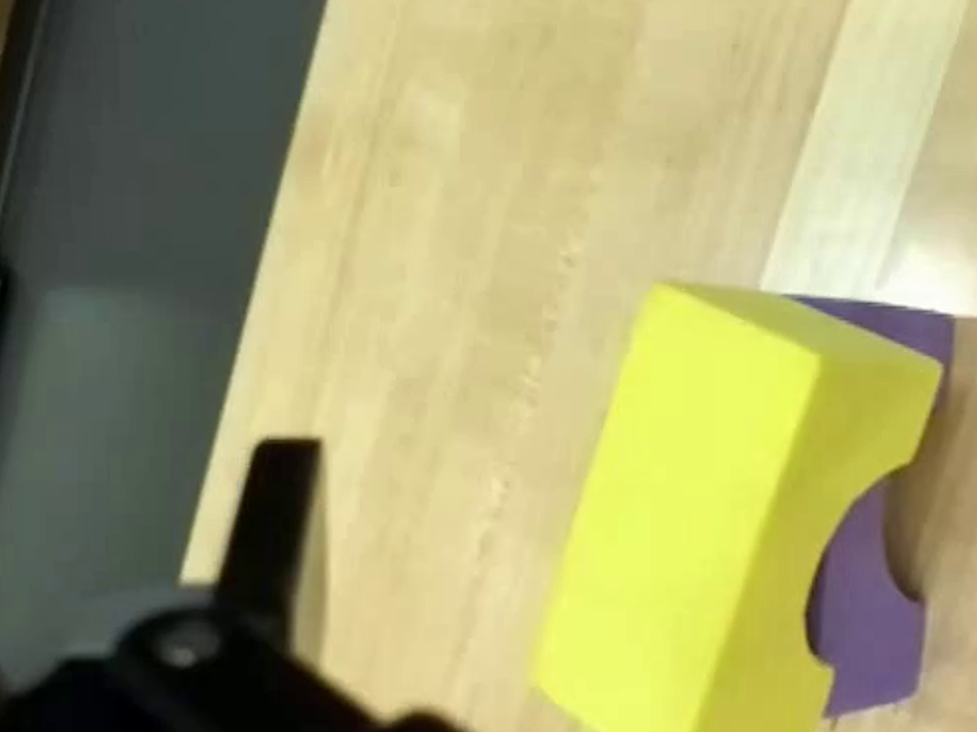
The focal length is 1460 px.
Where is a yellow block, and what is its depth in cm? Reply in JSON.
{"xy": [773, 400], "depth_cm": 22.9}
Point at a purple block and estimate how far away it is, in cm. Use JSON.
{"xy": [862, 613], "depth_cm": 26.8}
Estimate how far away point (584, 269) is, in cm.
36.3
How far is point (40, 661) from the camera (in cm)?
258.0
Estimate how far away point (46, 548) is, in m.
2.583
